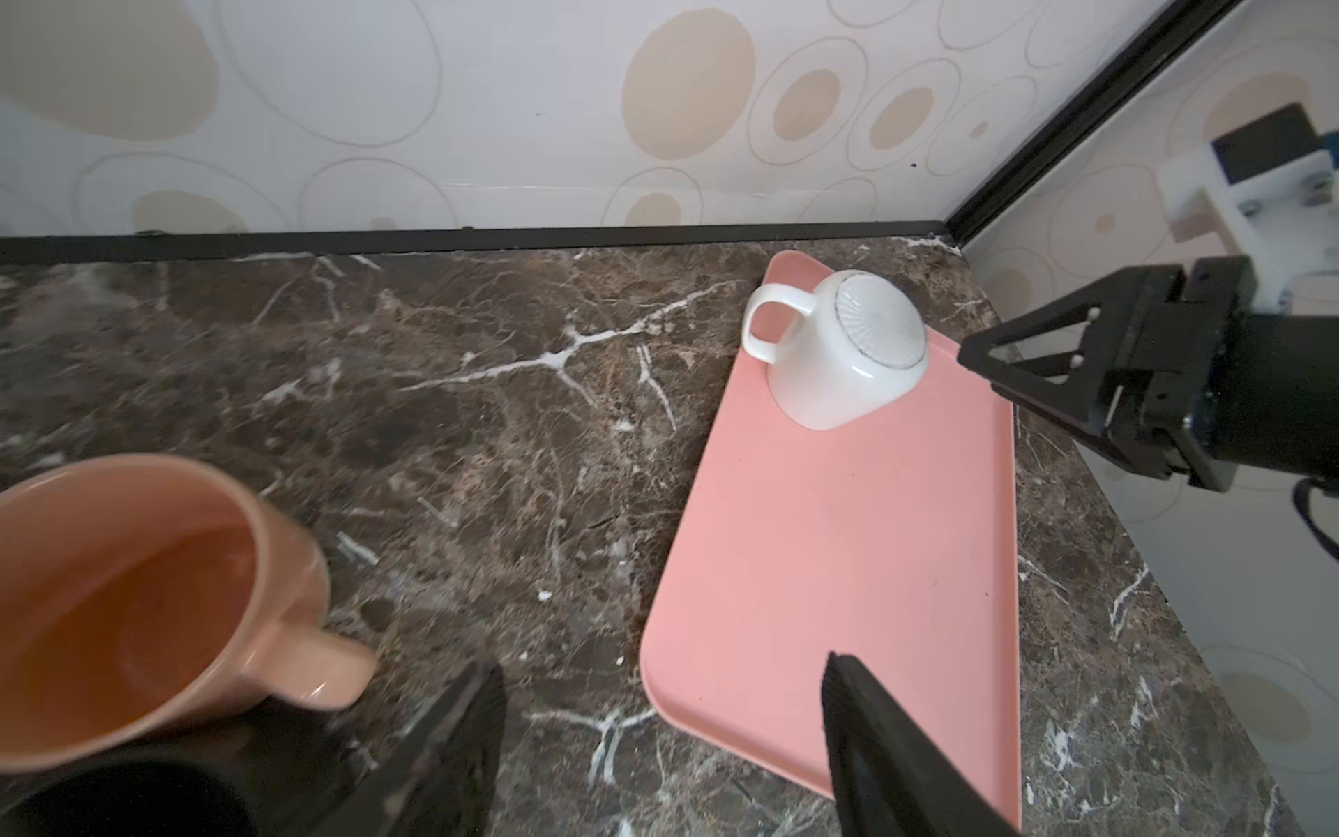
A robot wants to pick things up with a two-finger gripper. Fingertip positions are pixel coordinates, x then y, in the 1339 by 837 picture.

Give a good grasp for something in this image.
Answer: [[619, 721], [694, 672]]

